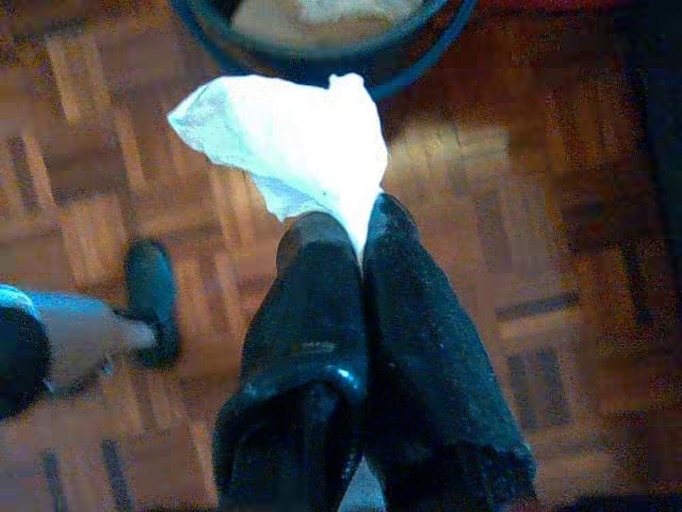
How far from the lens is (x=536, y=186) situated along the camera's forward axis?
1.941 ft

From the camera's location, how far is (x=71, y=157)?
641 mm

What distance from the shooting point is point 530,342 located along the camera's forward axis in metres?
0.604

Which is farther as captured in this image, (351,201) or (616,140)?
(616,140)

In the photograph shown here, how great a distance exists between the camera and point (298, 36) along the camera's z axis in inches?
16.80

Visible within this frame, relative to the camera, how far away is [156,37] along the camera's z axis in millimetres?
618

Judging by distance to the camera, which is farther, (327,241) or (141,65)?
(141,65)

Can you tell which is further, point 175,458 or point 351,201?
point 175,458

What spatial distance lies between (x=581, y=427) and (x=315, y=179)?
2.237 feet

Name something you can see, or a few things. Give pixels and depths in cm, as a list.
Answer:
- parquet floor (510, 213): 59.5 cm
- crumpled white tissue (287, 145): 8.1 cm

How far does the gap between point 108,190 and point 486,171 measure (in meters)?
0.548

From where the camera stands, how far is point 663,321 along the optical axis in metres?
0.587

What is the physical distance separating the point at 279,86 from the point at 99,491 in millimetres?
796

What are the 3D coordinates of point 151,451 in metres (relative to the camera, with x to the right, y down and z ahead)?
(-0.278, 0.306, 0.651)

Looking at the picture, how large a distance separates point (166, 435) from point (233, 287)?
24.8cm

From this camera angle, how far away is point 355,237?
0.242 feet

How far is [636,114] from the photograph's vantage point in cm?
57.7

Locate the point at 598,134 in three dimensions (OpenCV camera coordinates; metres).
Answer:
(0.357, -0.155, 0.582)
